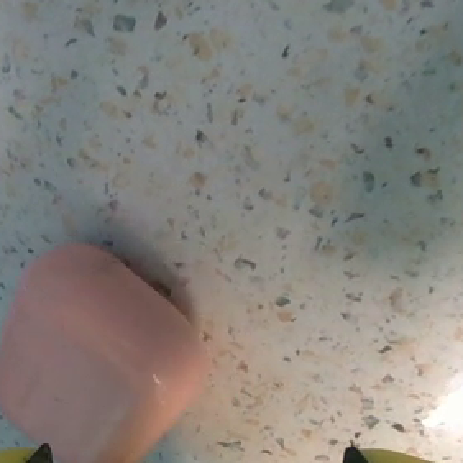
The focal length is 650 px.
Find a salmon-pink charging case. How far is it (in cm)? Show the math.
Position in the image: (99, 363)
Edge pixels: (15, 300), (169, 427)
Apparent span = √((169 - 15)² + (427 - 300)²) = 200 px
True span ≈ 4.4 cm
Distance from the camera = focal length · true span / apparent span = 650 · 4.4 / 200 = 14.3 cm
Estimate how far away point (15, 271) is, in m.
0.16
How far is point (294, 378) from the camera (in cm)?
13.7
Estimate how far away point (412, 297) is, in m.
0.12
